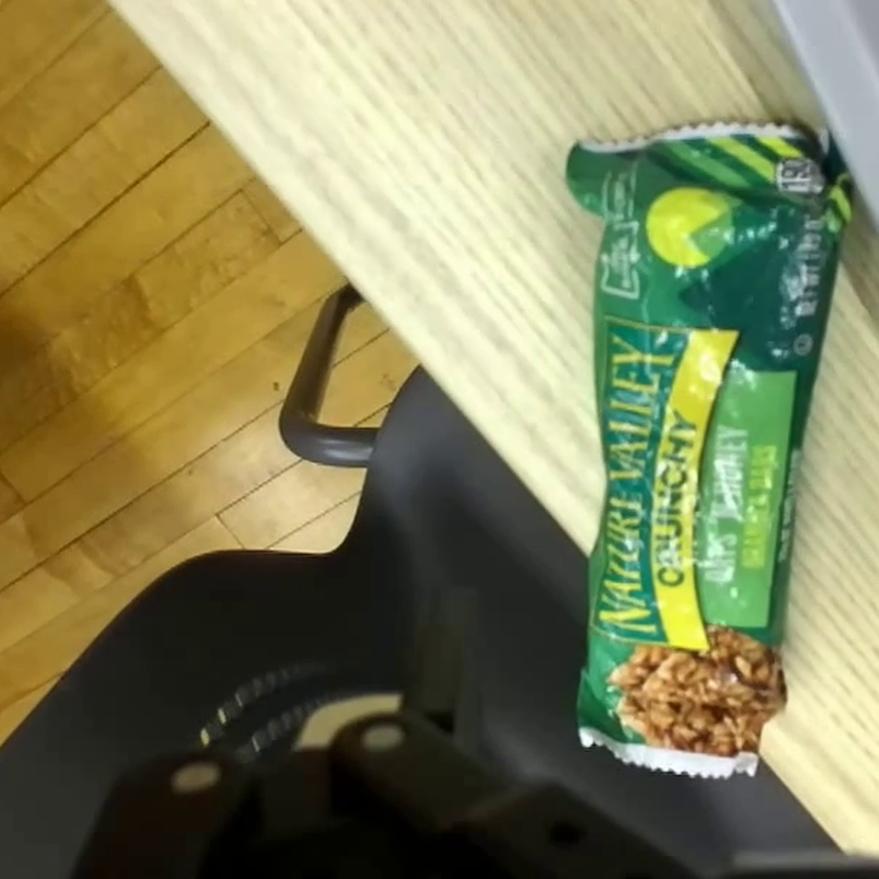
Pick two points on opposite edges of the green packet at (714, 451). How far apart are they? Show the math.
Real size: about 13.0 cm
Endpoints: (706, 126), (722, 775)
Apparent size = sqrt((722 - 706)^2 + (775 - 126)^2) = 649 px
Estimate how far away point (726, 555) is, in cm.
20.0
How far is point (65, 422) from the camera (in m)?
1.085
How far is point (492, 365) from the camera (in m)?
0.217
